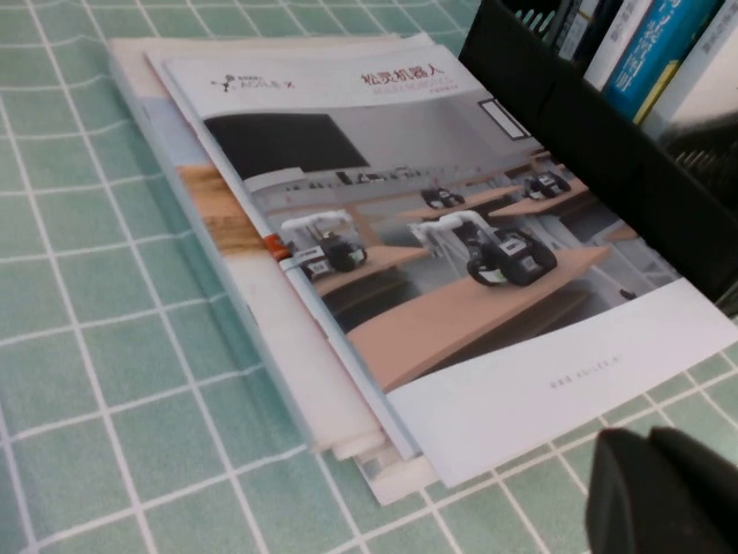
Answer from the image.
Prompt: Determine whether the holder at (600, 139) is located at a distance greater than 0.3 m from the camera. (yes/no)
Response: yes

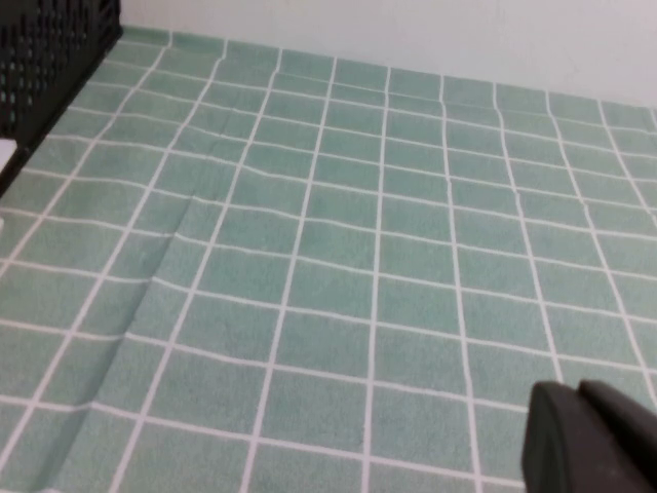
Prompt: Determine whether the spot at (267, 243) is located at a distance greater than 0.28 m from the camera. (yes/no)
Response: yes

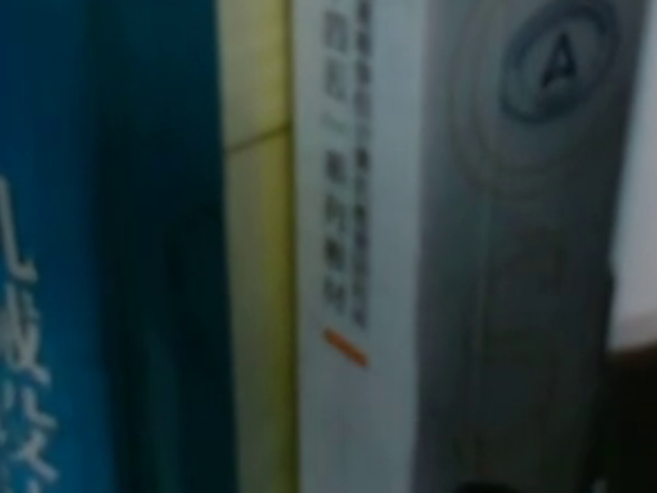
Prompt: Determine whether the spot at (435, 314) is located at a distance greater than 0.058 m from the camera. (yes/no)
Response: yes

